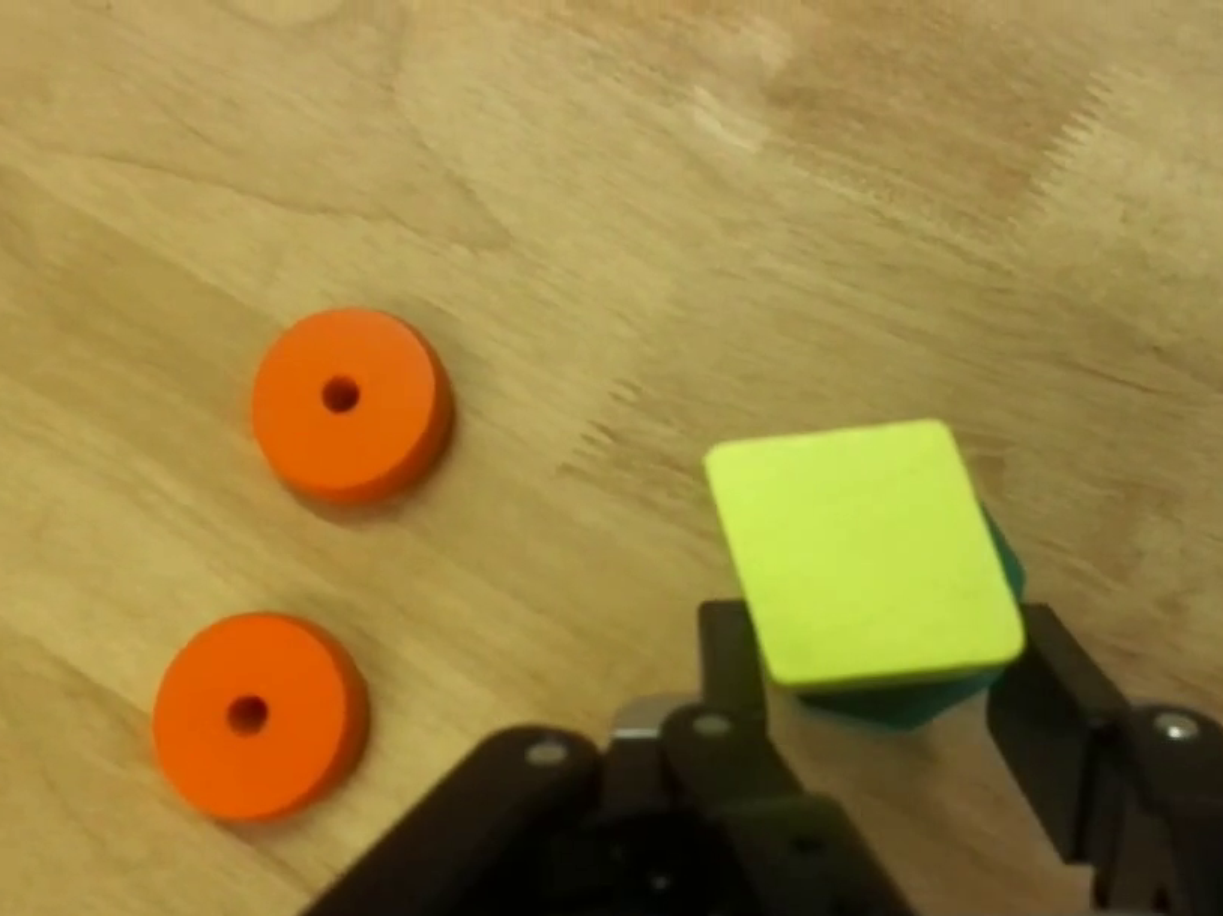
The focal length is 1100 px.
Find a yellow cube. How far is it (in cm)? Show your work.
Location: (869, 557)
Edges: (742, 586), (983, 523)
Apparent size = √((983 − 742)² + (586 − 523)²) = 249 px
Real size ≈ 3.5 cm
Distance = focal length × real size / apparent size = 1100 × 3.5 / 249 = 15.5 cm
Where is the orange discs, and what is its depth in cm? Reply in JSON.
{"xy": [346, 404], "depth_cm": 21.1}
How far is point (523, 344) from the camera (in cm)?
21.6
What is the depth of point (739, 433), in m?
0.21
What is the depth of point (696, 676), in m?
0.20
